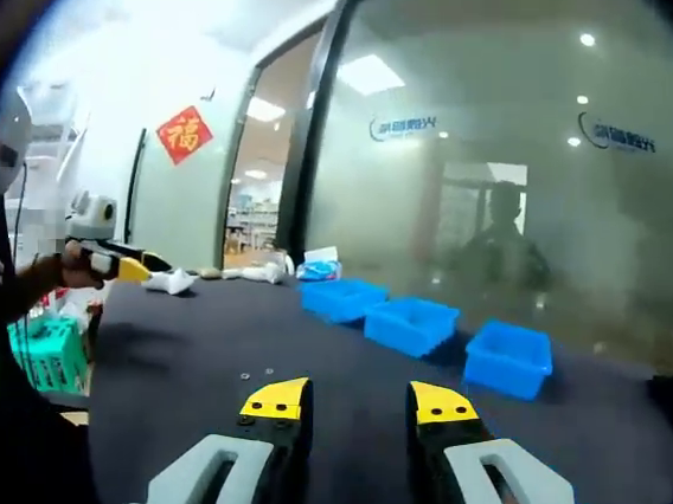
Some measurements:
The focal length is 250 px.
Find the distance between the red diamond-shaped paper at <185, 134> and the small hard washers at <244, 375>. 1796 millimeters
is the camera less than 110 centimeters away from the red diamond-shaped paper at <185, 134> no
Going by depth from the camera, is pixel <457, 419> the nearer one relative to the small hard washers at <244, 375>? yes
